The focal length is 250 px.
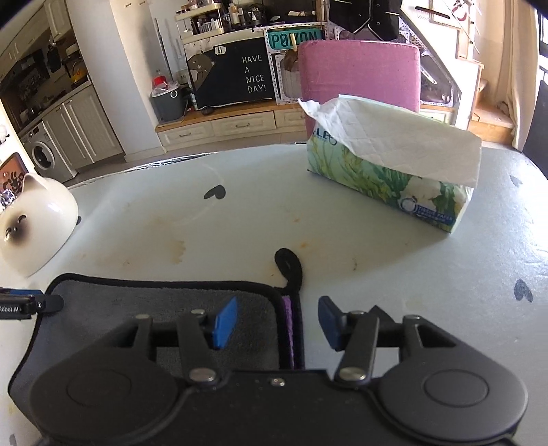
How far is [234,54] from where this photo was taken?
53.87 inches

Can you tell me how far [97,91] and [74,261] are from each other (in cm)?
207.1

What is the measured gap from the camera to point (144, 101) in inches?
61.36

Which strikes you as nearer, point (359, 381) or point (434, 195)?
point (359, 381)

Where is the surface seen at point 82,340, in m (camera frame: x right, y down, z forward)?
(-0.185, 0.096, 0.170)

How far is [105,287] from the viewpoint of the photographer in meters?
0.210

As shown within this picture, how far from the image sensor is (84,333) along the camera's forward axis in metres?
0.175

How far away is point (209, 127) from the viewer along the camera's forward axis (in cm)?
172.7

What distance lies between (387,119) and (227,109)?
1.766 meters

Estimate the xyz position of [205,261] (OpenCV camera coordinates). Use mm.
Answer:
(-68, 22, 226)

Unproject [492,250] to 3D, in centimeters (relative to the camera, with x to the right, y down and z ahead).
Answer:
(20.8, 1.2, 18.4)

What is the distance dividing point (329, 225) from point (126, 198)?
0.284 metres

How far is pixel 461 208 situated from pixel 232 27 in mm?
1807

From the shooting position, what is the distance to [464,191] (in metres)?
0.169

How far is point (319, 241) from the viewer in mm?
223

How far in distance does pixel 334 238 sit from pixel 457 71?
194.5cm

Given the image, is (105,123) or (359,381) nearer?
(359,381)

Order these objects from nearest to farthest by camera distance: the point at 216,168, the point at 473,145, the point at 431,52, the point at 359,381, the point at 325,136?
the point at 359,381, the point at 473,145, the point at 325,136, the point at 216,168, the point at 431,52

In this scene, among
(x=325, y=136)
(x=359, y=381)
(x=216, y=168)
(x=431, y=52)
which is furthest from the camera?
(x=431, y=52)

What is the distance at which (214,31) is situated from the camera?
1.248 meters

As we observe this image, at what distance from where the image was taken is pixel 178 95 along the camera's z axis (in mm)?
1642

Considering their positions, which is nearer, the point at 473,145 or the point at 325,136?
the point at 473,145

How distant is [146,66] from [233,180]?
203.3 cm
